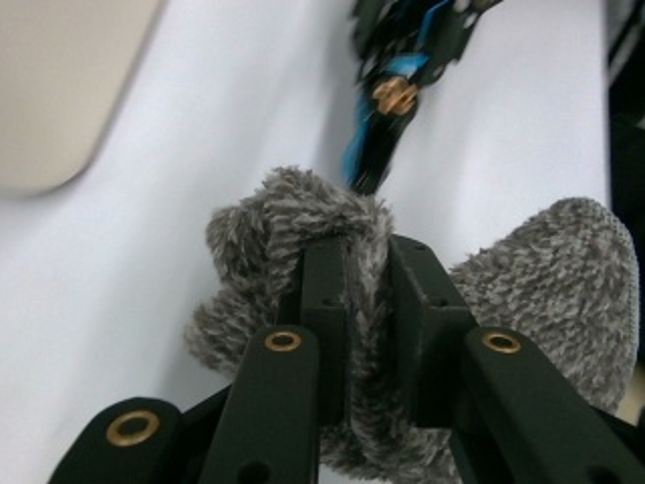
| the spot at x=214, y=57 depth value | 275 millimetres |
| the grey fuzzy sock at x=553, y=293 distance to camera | 117 millimetres |
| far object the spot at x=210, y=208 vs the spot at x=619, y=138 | The spot at x=619, y=138 |
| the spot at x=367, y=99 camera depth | 201 millimetres |
